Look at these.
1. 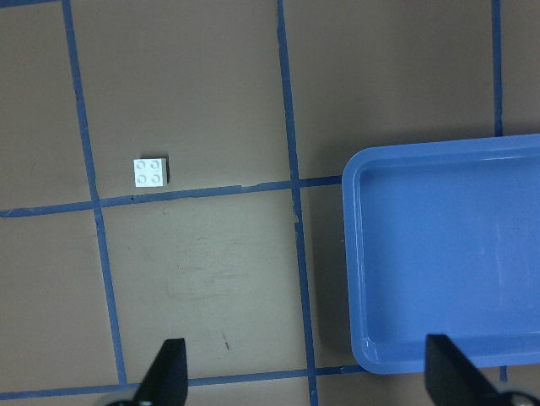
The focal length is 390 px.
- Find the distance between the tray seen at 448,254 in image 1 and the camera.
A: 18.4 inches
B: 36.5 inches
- A: 18.4 inches
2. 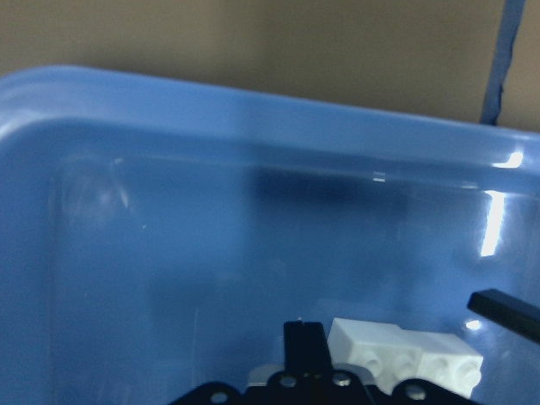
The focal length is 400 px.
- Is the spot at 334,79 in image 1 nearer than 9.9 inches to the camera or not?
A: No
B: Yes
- A: No
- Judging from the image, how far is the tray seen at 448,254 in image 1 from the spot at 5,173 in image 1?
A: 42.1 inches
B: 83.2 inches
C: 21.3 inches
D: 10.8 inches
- C: 21.3 inches
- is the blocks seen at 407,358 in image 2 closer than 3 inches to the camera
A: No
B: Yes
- A: No
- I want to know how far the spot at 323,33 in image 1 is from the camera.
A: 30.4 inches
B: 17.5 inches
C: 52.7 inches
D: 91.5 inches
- B: 17.5 inches
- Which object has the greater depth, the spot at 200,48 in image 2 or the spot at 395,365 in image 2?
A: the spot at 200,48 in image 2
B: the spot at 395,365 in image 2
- B: the spot at 395,365 in image 2
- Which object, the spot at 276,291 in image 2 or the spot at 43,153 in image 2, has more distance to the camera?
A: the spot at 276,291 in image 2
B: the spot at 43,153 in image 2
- A: the spot at 276,291 in image 2
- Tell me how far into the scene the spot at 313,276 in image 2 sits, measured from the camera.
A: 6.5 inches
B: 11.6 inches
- A: 6.5 inches
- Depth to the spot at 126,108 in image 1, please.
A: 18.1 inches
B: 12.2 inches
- A: 18.1 inches
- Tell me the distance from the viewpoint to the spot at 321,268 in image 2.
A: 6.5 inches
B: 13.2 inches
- A: 6.5 inches
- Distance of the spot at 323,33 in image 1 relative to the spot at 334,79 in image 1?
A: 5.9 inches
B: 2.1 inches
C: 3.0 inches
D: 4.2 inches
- B: 2.1 inches
